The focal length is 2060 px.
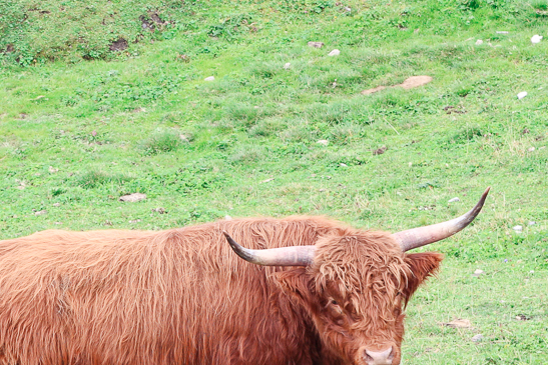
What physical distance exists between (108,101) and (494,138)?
352 inches

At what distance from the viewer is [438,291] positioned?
18782 millimetres

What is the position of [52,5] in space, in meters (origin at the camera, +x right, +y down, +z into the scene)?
(-3.99, -3.20, 37.04)

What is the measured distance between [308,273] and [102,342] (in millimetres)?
1534

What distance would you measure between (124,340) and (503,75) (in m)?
19.1

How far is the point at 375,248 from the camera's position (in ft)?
35.6

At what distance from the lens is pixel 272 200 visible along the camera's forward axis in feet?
82.2

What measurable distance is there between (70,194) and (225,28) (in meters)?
9.10

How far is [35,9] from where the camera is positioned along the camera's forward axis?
37.0 metres

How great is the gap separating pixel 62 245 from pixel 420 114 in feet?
55.6

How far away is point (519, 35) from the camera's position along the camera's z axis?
106 feet

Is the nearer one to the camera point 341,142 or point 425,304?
point 425,304

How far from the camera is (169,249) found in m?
12.0

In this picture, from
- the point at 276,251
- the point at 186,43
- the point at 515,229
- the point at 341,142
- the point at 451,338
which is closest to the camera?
the point at 276,251

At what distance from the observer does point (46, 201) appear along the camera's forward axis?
27211 millimetres

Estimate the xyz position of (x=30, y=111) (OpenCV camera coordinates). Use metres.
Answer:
(-3.96, -1.16, 33.36)

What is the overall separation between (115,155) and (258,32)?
6.27m

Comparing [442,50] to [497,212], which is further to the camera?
[442,50]

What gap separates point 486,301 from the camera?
57.6ft

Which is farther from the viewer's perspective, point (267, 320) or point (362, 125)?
point (362, 125)

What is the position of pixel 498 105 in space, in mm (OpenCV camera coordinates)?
(3052, -1049, 28345)

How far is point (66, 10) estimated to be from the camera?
36933mm

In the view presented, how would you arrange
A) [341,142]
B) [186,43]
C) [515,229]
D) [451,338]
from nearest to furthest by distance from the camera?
1. [451,338]
2. [515,229]
3. [341,142]
4. [186,43]
